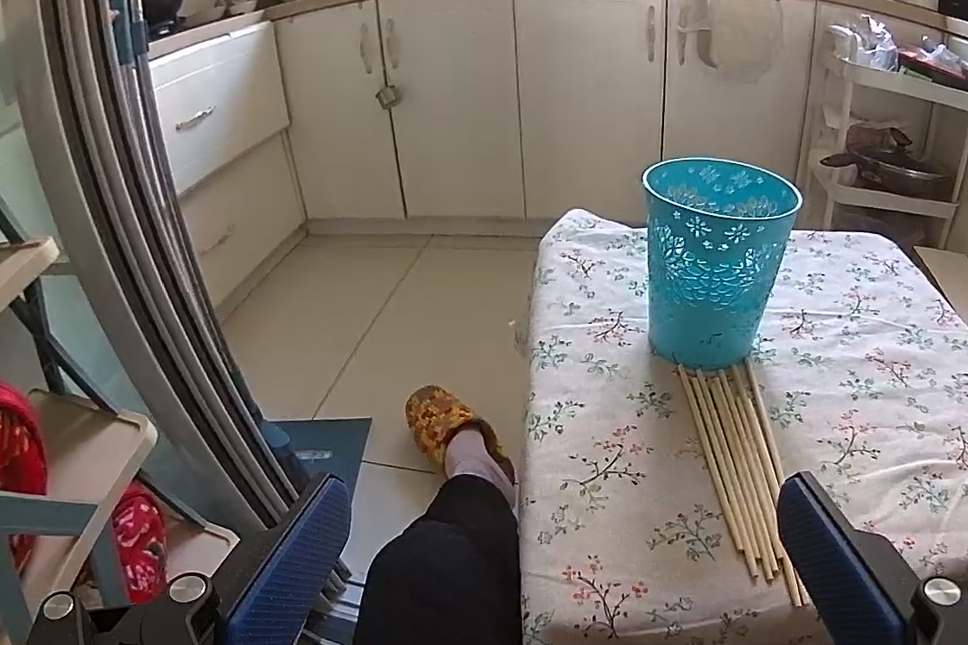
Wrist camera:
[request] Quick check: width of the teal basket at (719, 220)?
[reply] It measures about 10.9cm.
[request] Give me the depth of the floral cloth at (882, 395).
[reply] It's about 42.2cm away.
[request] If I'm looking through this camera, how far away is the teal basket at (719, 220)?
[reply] I'd estimate 36.4cm.
